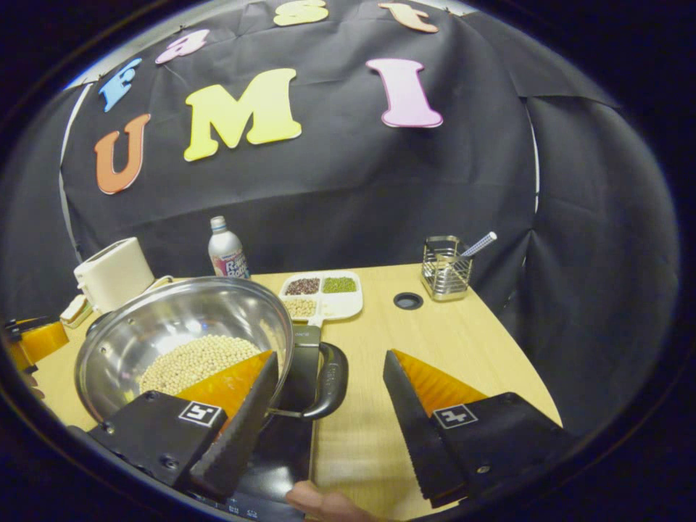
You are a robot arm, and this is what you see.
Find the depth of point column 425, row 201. 602 mm.
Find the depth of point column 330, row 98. 487 mm.
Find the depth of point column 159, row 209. 553 mm.
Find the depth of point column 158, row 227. 577 mm.
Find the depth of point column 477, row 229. 622 mm.
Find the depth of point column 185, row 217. 588 mm.
